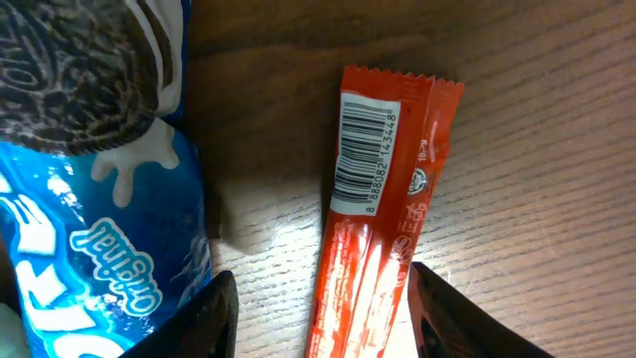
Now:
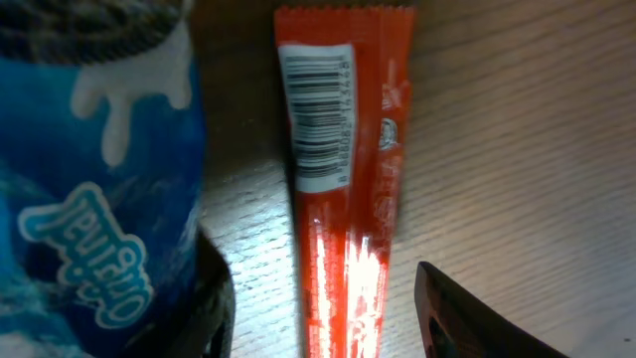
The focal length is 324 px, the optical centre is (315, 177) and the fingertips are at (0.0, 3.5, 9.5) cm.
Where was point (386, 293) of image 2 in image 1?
[390, 328]
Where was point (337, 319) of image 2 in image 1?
[339, 335]
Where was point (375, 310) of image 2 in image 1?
[376, 341]
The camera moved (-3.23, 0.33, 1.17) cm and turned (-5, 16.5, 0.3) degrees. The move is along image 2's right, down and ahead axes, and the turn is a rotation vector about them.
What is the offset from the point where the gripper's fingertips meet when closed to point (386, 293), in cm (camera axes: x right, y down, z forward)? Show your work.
Same point in image 1: (390, 328)
Lens distortion: small
With the camera's turn undone = (390, 328) rotated by (5, -16.5, -0.3) degrees = (295, 292)
Parallax in x = 295 - 386 = -91 px
Pixels from centre = 295 - 315 = -20 px
Depth = (focal length * move right - pixels from centre * move ahead) / parallax = (324 * (-3.23) - (-20) * 1.17) / (-91) = (-1046.52 - (-23.4)) / (-91) = -1023.12 / (-91) = 11.2 cm
Right of the camera = (x - centre x) * depth / focal length = (386 - 315) * 11.2 / 324 = 2.5 cm
Down from the camera = (y - centre y) * depth / focal length = (293 - 177) * 11.2 / 324 = 4.0 cm
From the fingertips = (right, down, depth) - fingertips = (2.5, 4.0, 11.2) - (0.0, 3.5, 9.5) = (2.5, 0.5, 1.7) cm
Between the fingers? maybe
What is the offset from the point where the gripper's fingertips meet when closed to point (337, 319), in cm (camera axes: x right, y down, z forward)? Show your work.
Same point in image 1: (339, 335)
Lens distortion: small
With the camera's turn undone = (339, 335) rotated by (5, -16.5, -0.3) degrees = (246, 304)
Parallax in x = 246 - 337 = -91 px
Pixels from centre = 246 - 315 = -69 px
Depth = (focal length * move right - pixels from centre * move ahead) / parallax = (324 * (-3.23) - (-69) * 1.17) / (-91) = (-1046.52 - (-80.73)) / (-91) = -965.79 / (-91) = 10.6 cm
Right of the camera = (x - centre x) * depth / focal length = (337 - 315) * 10.6 / 324 = 0.7 cm
Down from the camera = (y - centre y) * depth / focal length = (319 - 177) * 10.6 / 324 = 4.6 cm
From the fingertips = (right, down, depth) - fingertips = (0.7, 4.6, 10.6) - (0.0, 3.5, 9.5) = (0.7, 1.1, 1.1) cm
Between the fingers? maybe
